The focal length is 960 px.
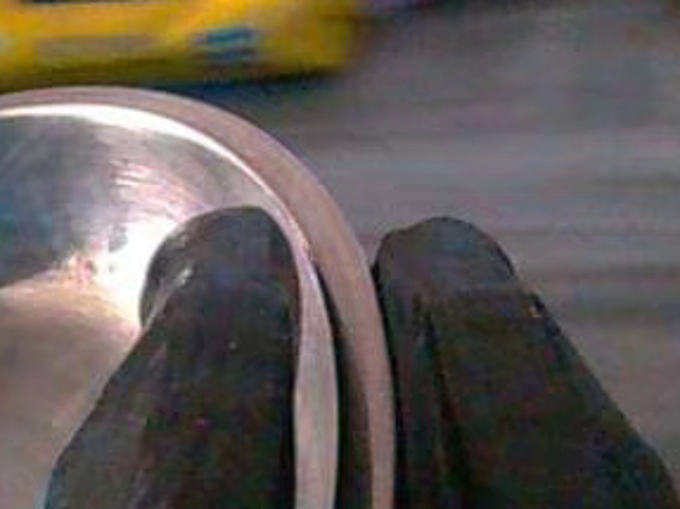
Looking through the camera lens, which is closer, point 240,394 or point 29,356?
point 240,394

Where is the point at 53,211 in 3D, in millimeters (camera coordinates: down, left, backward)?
(-7, 51, -167)

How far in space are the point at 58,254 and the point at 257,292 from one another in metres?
0.10

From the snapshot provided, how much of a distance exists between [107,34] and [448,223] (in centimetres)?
40.6

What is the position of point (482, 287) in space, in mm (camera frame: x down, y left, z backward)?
(3, -12, -82)

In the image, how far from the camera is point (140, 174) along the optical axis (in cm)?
15.3

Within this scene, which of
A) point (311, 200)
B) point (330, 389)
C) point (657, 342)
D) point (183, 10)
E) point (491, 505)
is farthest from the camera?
point (183, 10)

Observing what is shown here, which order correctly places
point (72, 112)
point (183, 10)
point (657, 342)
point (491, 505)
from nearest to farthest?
point (491, 505)
point (72, 112)
point (657, 342)
point (183, 10)

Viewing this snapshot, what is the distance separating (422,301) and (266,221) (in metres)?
0.02

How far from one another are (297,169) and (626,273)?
0.20 meters

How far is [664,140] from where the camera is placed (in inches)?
15.48

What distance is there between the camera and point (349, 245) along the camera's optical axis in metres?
0.10

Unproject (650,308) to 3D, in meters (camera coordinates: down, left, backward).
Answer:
(0.016, -0.089, -0.284)

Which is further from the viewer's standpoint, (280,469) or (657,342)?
(657,342)

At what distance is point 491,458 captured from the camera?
6.5 centimetres

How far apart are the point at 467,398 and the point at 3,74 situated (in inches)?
18.13

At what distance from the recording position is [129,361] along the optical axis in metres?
0.07

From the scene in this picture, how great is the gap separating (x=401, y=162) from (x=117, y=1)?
194mm

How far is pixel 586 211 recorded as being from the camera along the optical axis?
1.126ft

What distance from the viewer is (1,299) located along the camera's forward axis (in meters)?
0.17

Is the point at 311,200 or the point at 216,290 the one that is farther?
the point at 311,200

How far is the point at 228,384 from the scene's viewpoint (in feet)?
0.22

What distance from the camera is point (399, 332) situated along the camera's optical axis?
0.281 feet
